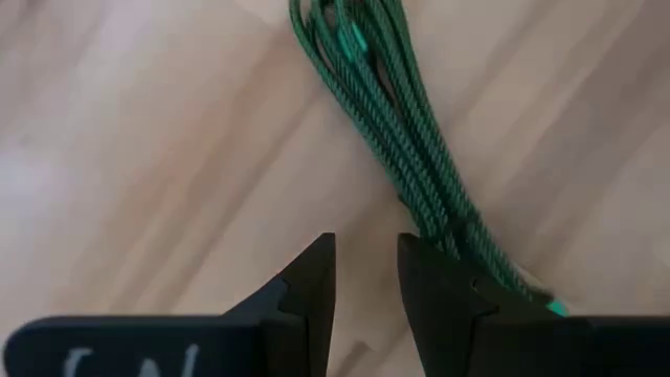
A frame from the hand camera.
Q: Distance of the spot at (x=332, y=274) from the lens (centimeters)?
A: 8.7 centimeters
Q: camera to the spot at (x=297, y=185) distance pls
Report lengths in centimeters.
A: 11.5 centimeters
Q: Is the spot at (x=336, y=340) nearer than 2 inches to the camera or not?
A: no
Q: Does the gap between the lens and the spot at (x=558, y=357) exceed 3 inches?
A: no
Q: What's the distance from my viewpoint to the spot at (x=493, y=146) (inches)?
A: 4.2 inches
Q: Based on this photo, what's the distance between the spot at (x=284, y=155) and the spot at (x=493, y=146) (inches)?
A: 2.7 inches
